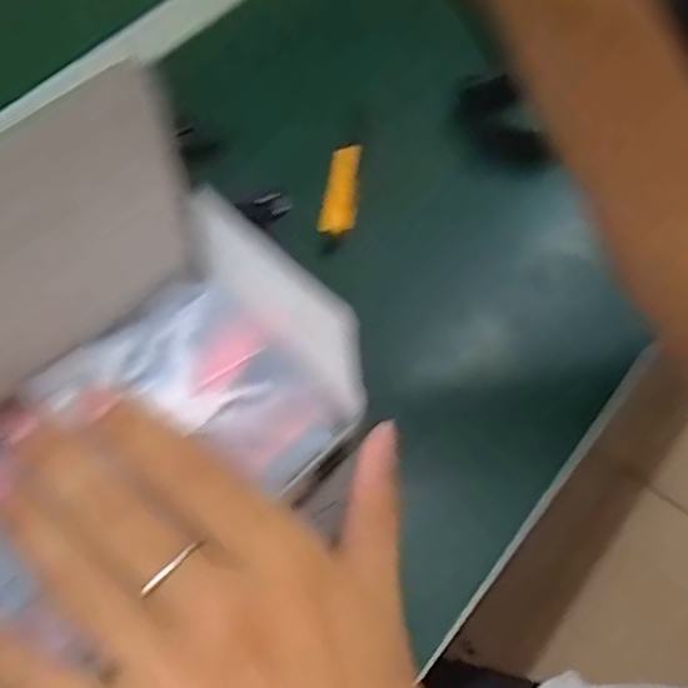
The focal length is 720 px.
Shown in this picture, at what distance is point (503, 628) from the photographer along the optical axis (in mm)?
1206

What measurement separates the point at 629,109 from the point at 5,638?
0.927ft

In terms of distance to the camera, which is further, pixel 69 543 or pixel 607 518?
pixel 607 518

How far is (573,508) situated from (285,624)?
1062 mm

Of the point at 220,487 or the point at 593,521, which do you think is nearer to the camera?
the point at 220,487

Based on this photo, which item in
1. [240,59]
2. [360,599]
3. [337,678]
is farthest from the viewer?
[240,59]

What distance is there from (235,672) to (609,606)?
3.702 feet

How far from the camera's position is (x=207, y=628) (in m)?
0.20

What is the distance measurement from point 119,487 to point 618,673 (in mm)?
1181

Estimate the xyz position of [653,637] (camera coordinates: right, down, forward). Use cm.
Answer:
(48.9, 46.3, 114.2)

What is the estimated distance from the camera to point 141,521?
21.1cm

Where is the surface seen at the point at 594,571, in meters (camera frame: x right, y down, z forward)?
(0.406, 0.367, 1.171)

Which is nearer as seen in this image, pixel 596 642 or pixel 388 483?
pixel 388 483

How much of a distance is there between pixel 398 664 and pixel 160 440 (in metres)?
0.10

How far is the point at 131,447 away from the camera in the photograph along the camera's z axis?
0.727 feet

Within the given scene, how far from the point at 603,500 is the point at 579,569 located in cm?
12.5

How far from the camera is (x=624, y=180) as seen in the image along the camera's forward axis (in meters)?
0.30

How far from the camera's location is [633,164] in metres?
0.29

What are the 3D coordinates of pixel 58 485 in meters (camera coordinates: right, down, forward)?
(-0.087, 0.043, 0.219)

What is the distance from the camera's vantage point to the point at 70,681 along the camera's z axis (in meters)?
0.20

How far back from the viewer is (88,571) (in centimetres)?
20.7

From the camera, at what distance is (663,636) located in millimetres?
1136

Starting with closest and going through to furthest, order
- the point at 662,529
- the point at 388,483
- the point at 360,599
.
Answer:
the point at 360,599 < the point at 388,483 < the point at 662,529
